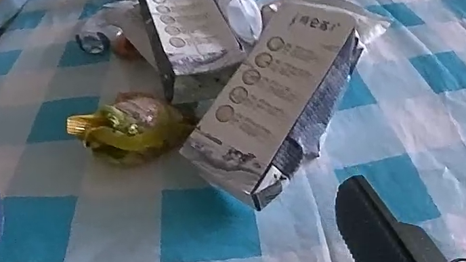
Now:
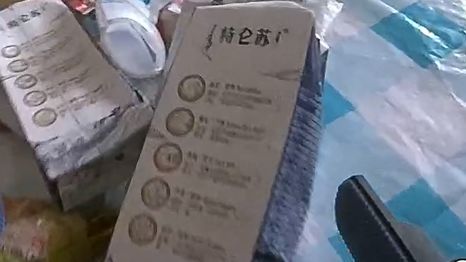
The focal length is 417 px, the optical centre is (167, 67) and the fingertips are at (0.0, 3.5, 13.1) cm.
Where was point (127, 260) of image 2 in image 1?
[209, 130]
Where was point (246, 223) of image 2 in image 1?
[287, 120]
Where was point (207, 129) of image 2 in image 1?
[278, 67]
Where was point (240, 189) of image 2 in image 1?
[288, 102]
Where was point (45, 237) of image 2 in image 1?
[155, 113]
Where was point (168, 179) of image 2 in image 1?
[248, 88]
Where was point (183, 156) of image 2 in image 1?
[260, 78]
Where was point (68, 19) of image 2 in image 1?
out of view
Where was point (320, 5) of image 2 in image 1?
[369, 25]
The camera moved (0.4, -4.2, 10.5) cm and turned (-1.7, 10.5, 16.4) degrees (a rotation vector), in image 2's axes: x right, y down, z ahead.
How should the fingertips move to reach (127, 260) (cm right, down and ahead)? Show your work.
In image 1: (209, 130)
Lens distortion: too large to triangulate
Depth ≈ 13.9 cm
Right of the camera ≈ -1.5 cm
Down from the camera ≈ 7.0 cm
Offset = (right, down, depth) − fingertips = (-1.5, 7.0, 13.9) − (0.0, 3.5, 13.1) = (-1.5, 3.5, 0.8) cm
If I closed now, would that point be between the fingertips? no
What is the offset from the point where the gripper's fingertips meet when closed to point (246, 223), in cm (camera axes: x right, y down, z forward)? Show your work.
In image 1: (287, 120)
Lens distortion: significant, but it mostly cancels in the depth
With the camera's turn undone = (287, 120) rotated by (1.7, -10.5, -16.4) degrees = (216, 82)
Disparity in y = 82 − 223 = -141 px
Pixels from centre = 82 − 67 = 15 px
Depth = (focal length × move down − pixels from centre × move ahead) ÷ disparity = (417 × (-4.2) − 15 × 10.5) ÷ (-141) = (-1751.4 − 157.5) ÷ (-141) = -1908.9 ÷ (-141) = 13.5 cm
Right of the camera ≈ 2.7 cm
Down from the camera ≈ 5.4 cm
Offset = (right, down, depth) − fingertips = (2.7, 5.4, 13.5) − (0.0, 3.5, 13.1) = (2.7, 1.9, 0.4) cm
If I closed now, would that point be between the fingertips? no
